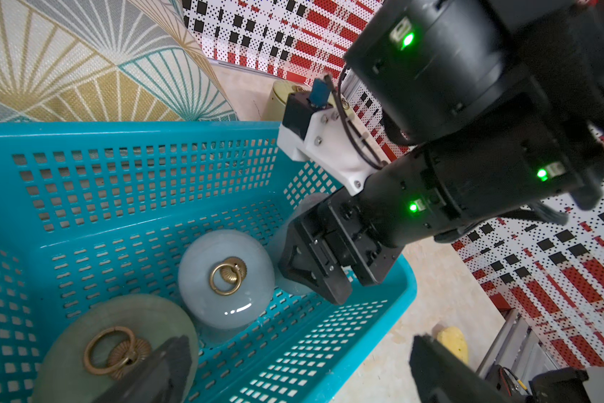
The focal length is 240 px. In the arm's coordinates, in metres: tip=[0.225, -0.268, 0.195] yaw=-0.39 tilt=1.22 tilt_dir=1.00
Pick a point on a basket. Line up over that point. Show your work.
Basket: pixel (84, 205)
Spot straight below the gripper: (206, 397)
Gap right in the picture ≈ -0.149 m
Gap up in the picture ≈ 0.127 m
Picture right, in the arm's axes = (cos(yaw), sin(yaw)) = (cos(-0.39), sin(-0.39)) = (0.925, -0.380)
Picture up, in the arm's axes = (-sin(yaw), cos(yaw)) = (0.380, 0.925)
Move = gap right · picture right + gap up · picture up = -0.149 · (0.925, -0.380) + 0.127 · (0.380, 0.925) = (-0.090, 0.174) m
New position = tip + move = (0.225, -0.268) + (-0.090, 0.174) = (0.135, -0.094) m
Distance to move = √((-0.090)² + 0.174²) = 0.196 m
Lined up already (within 0.02 m)? 0.196 ≥ 0.02, so no
